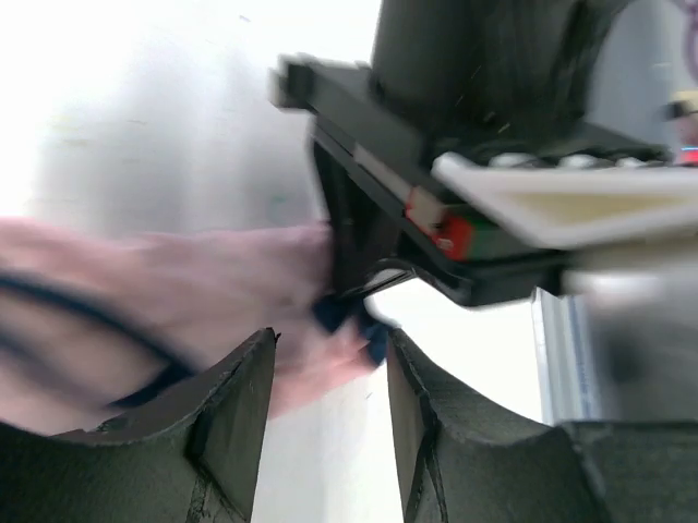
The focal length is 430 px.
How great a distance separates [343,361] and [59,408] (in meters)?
0.11

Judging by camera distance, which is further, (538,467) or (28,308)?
(28,308)

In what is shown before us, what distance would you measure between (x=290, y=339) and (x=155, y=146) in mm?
97

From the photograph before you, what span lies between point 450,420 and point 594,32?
8.4cm

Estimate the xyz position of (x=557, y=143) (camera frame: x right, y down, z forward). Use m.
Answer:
(0.042, -0.025, 0.088)

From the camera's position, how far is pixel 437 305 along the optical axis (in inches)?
10.44

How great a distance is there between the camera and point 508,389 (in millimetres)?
301

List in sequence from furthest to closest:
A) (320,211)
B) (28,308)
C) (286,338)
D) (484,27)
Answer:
(320,211), (286,338), (28,308), (484,27)

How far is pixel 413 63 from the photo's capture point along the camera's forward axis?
9.1cm

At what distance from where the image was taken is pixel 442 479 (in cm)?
6.4

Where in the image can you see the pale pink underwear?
(164, 294)

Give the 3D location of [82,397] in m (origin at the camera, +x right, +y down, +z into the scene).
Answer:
(-0.089, 0.043, 0.137)

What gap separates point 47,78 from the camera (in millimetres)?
147

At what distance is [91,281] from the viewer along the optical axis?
0.14m

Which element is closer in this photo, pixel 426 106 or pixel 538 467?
pixel 538 467

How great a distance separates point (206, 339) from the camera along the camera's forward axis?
166 millimetres

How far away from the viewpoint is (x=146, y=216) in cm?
16.1

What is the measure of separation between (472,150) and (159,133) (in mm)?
138
